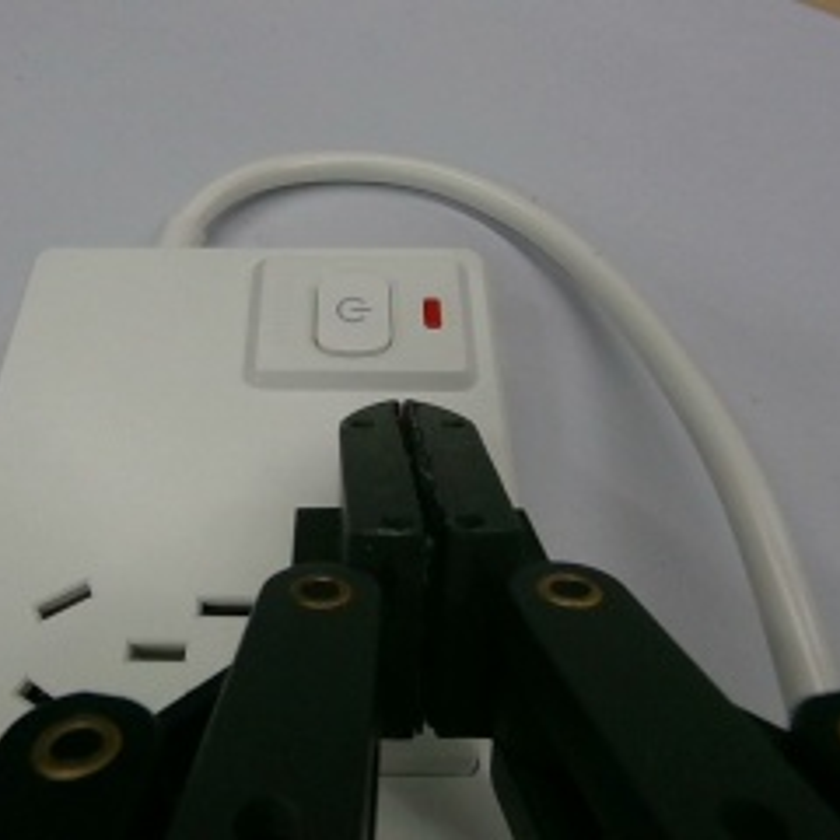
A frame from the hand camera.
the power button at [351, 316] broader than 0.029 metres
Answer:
no
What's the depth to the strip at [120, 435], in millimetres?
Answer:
around 120 millimetres
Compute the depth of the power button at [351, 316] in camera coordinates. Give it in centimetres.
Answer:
around 13.0 centimetres
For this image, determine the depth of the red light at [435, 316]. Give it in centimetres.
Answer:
around 13.1 centimetres
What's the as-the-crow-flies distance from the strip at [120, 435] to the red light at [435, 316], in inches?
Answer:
around 2.2 inches
